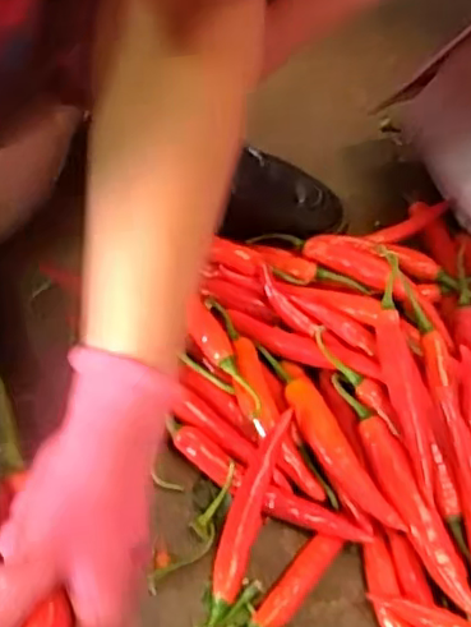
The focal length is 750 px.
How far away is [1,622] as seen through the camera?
0.304 meters

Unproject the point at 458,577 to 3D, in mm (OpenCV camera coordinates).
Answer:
(139, 170, 487)

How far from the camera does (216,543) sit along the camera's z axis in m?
0.499

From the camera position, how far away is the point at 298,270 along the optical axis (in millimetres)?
622

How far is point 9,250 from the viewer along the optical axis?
62.4 centimetres

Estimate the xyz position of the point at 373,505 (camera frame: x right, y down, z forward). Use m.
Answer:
(0.089, 0.128, 0.503)

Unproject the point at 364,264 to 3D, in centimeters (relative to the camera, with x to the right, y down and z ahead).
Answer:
(9.9, -3.6, 61.7)

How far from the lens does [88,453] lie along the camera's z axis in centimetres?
31.6

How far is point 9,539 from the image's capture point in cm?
31.1

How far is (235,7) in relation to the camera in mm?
335

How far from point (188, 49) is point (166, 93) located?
0.021 meters

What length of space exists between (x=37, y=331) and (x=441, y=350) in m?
0.303

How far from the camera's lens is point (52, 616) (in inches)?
12.60

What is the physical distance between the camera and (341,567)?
51.6cm
